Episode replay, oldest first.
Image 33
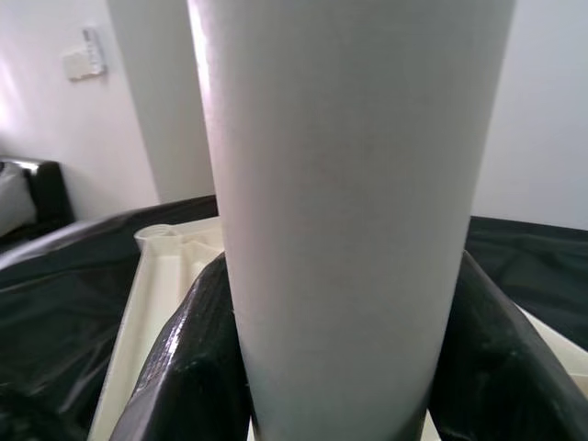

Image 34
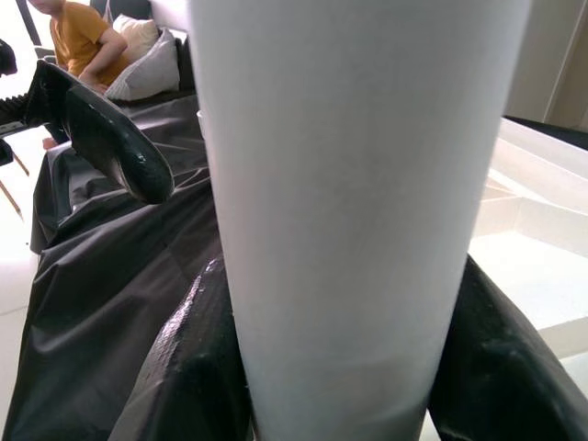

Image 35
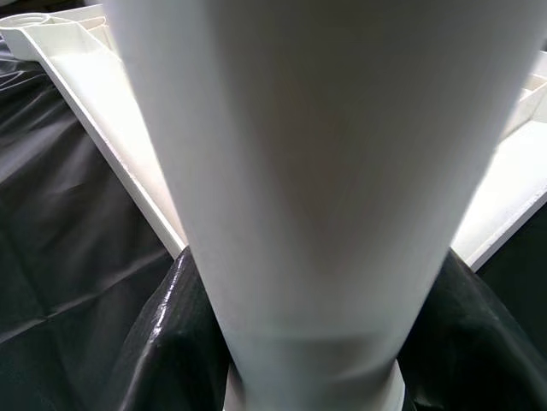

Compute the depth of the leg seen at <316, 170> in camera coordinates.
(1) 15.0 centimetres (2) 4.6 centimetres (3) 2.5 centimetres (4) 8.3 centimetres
(2)
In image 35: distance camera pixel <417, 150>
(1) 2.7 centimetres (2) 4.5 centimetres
(2)
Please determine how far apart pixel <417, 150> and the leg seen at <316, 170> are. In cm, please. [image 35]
1.3 centimetres.
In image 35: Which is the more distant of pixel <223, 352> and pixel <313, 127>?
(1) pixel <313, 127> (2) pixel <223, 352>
(2)
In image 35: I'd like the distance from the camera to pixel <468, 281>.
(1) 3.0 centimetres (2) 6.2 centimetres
(2)
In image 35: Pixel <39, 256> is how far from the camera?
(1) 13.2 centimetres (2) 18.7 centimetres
(2)
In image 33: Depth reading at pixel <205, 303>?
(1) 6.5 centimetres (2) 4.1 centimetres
(1)
